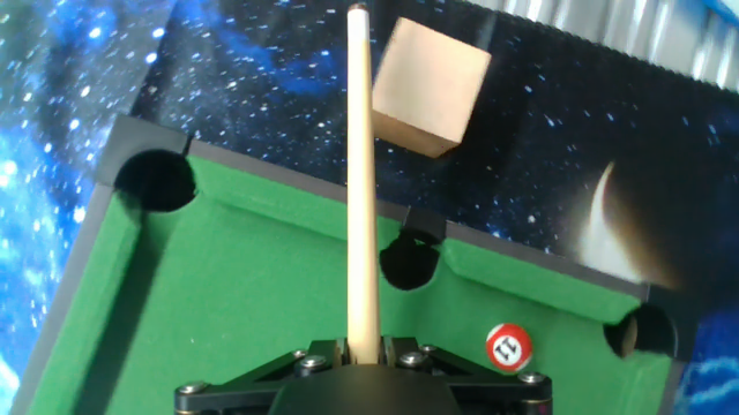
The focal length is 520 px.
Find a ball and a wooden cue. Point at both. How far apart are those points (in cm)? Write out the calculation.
Ball: at (509, 346), depth ≈ 28.2 cm
Wooden cue: at (363, 295), depth ≈ 17.1 cm
Offset in the image plane ≈ 9.0 cm
Depth offset = 28.2 − 17.1 = 11.1 cm
Total distance = √(offset in the image plane² + depth offset²) = √(9.0² + 11.1²) = 14.3 cm
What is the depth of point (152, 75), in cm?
34.0
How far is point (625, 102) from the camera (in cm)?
38.5
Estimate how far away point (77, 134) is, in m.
0.331
